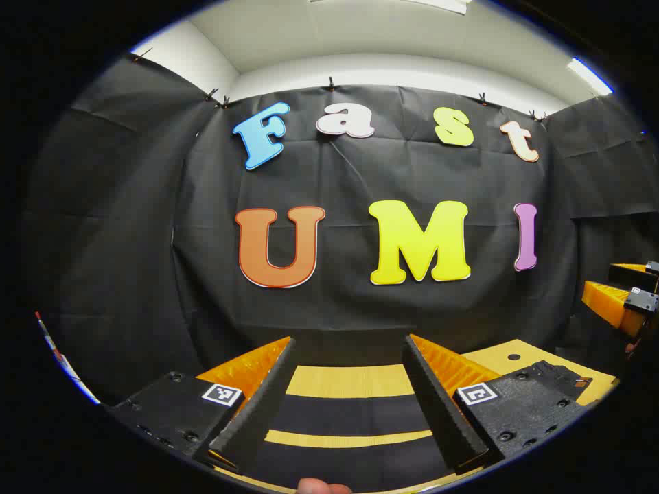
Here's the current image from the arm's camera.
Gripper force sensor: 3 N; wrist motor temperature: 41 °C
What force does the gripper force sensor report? 3 N
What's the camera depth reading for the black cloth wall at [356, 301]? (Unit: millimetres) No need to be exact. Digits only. 664
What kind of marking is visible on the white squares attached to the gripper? Black-and-white fiducial-style markers
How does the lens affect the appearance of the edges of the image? The wide-angle view is curved and surrounded by dark edges.
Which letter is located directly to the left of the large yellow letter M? The orange letter U is directly to the left of the yellow M.
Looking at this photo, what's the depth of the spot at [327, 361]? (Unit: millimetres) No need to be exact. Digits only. 660
